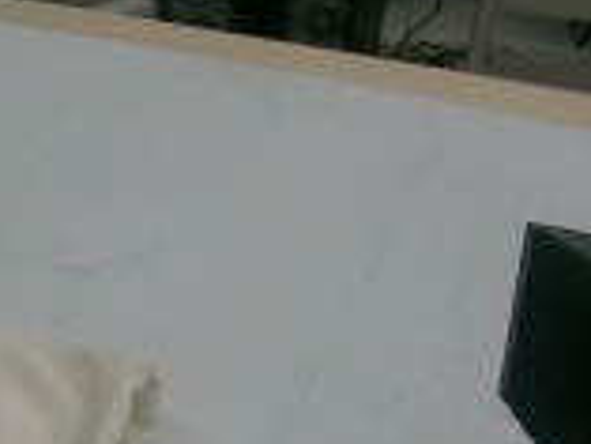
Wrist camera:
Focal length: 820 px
From this vantage point, how far off is the point at (163, 39)? Roughly is fine.
Answer: Approx. 0.49 metres.
Is the point at (50, 193) located more distant from the camera compared to the point at (559, 43)? Write 1 for yes and 0 for no.
Answer: 0
How far does the camera sit from the point at (400, 235)? Roughly is fine.
Answer: Approx. 0.31 metres.
